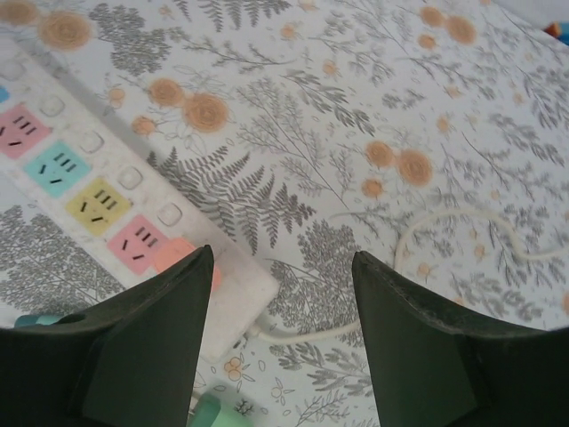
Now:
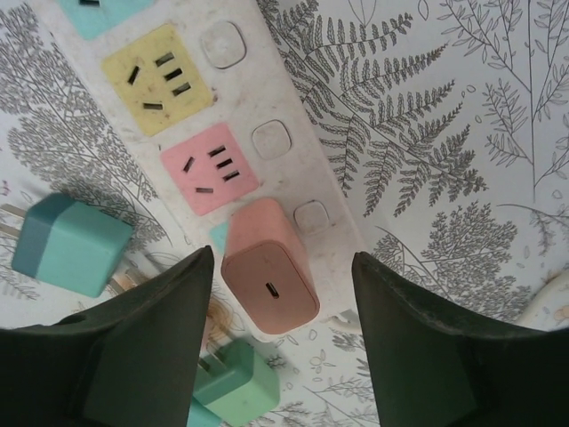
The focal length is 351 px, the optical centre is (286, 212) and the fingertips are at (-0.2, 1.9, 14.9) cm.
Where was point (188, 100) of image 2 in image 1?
[117, 209]
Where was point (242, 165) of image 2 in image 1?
[157, 234]
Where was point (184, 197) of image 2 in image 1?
[126, 265]
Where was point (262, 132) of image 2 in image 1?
[163, 211]
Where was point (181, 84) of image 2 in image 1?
[111, 203]
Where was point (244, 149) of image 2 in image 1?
[155, 224]
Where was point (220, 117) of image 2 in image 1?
[137, 212]
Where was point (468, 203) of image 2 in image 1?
[311, 223]
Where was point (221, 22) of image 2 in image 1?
[126, 168]
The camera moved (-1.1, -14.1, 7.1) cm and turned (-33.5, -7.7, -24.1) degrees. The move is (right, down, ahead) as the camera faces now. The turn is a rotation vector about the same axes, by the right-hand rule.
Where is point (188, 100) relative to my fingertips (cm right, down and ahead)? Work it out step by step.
In image 1: (117, 209)
Lens distortion: small
Without the rotation = (117, 209) rotated by (33.5, 7.7, 24.1) degrees = (204, -92)
Parallax in y = -92 - 100 = -192 px
Pixels from centre = -92 - 212 = -304 px
Depth = (focal length · move down - pixels from centre · move ahead) / parallax = (351 · (-14.1) - (-304) · 7.1) / (-192) = (-4949.1 - (-2158.4)) / (-192) = -2790.7 / (-192) = 14.5 cm
Right of the camera = (x - centre x) · depth / focal length = (188 - 286) · 14.5 / 351 = -4.0 cm
Down from the camera = (y - centre y) · depth / focal length = (100 - 212) · 14.5 / 351 = -4.6 cm
Offset = (right, down, depth) - fingertips = (-4.0, -4.6, 14.5) - (-0.2, 1.9, 14.9) = (-3.8, -6.5, -0.4) cm
If I closed now, would that point be between the fingertips? no
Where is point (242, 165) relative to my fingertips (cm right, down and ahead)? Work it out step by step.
In image 1: (157, 234)
Lens distortion: small
Without the rotation = (157, 234) rotated by (33.5, 7.7, 24.1) degrees = (239, -37)
Parallax in y = -37 - 165 = -202 px
Pixels from centre = -37 - 212 = -249 px
Depth = (focal length · move down - pixels from centre · move ahead) / parallax = (351 · (-14.1) - (-249) · 7.1) / (-202) = (-4949.1 - (-1767.9)) / (-202) = -3181.2 / (-202) = 15.7 cm
Right of the camera = (x - centre x) · depth / focal length = (242 - 286) · 15.7 / 351 = -2.0 cm
Down from the camera = (y - centre y) · depth / focal length = (165 - 212) · 15.7 / 351 = -2.1 cm
Offset = (right, down, depth) - fingertips = (-2.0, -2.1, 15.7) - (-0.2, 1.9, 14.9) = (-1.8, -4.0, 0.8) cm
If I closed now, would that point be between the fingertips? no
